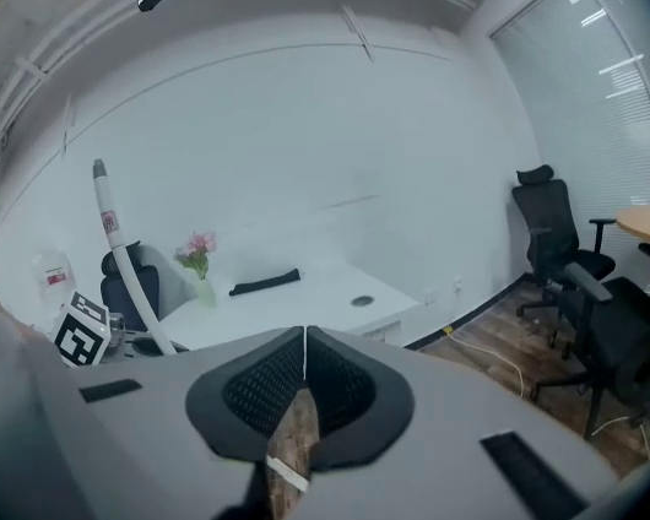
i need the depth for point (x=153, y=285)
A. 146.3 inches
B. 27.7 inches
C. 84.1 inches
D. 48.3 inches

B

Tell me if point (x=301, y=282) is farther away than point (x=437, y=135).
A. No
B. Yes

A

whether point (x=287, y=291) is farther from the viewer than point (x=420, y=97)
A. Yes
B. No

B

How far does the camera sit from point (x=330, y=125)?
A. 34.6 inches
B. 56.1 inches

A

